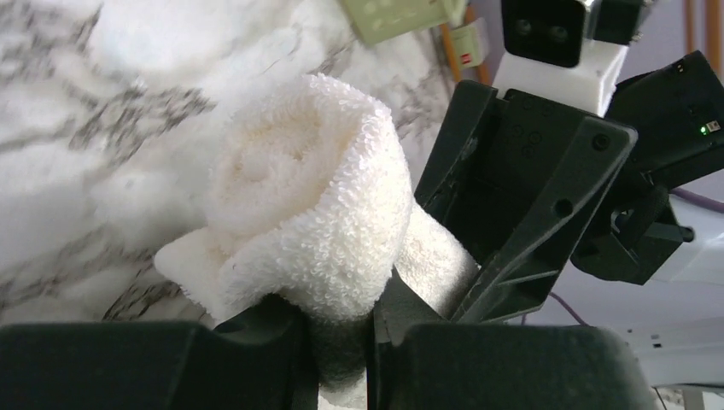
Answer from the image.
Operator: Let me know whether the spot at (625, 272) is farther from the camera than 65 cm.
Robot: no
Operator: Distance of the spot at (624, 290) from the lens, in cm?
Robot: 72.0 cm
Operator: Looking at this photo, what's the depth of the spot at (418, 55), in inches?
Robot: 18.0 in
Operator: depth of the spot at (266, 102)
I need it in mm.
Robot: 96 mm
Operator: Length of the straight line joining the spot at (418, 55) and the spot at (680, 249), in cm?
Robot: 33.3 cm
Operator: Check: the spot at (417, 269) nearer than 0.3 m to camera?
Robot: yes
